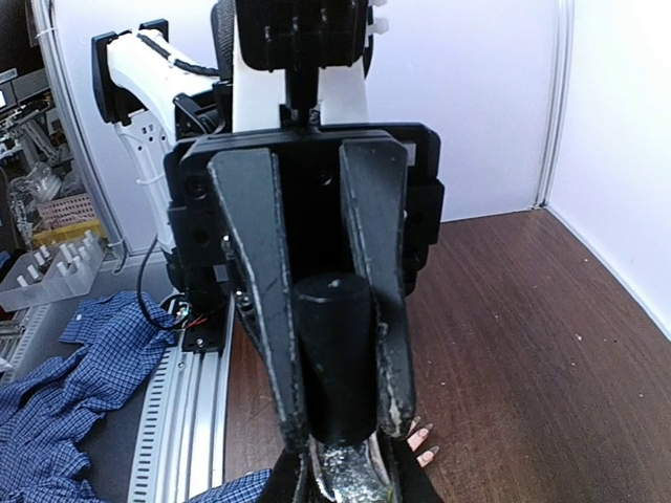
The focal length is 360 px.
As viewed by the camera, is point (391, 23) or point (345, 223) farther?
point (391, 23)

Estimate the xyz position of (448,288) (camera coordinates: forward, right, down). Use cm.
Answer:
(57.4, 18.0, 6.6)

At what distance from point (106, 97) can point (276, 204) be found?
0.388m

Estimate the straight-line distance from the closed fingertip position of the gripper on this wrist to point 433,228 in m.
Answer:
0.084

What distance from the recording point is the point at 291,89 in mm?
103

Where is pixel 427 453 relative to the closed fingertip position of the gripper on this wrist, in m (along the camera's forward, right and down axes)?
(0.242, 0.092, 0.167)

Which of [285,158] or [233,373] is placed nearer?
[285,158]

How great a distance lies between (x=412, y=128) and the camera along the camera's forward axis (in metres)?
0.122

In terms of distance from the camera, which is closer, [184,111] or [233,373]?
[184,111]

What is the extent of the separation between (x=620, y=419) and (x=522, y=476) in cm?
16.8

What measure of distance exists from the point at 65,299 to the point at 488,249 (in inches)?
35.11

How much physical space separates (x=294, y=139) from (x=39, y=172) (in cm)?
98.1

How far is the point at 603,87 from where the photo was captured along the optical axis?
0.518m

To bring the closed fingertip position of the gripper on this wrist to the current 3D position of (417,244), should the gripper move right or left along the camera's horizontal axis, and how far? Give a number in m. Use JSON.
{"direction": "right", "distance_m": 0.029}

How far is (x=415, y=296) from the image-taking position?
0.569m

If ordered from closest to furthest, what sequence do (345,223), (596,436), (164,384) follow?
1. (345,223)
2. (596,436)
3. (164,384)

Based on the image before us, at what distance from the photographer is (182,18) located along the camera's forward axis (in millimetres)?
478

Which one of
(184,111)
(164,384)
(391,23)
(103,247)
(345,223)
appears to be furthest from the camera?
(103,247)

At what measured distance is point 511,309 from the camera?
0.522m

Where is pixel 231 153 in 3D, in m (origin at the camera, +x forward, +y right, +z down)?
(0.097, -0.031, -0.027)

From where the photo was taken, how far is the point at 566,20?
53.8 centimetres

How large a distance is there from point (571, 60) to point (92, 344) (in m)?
1.042

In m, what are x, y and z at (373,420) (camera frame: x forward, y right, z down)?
(0.069, 0.007, 0.036)

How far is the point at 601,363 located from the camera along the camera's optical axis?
16.14 inches

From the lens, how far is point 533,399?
0.390 metres

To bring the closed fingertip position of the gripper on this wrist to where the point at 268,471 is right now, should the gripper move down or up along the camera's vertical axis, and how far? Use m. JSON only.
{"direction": "down", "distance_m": 0.182}

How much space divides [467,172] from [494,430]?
545 mm
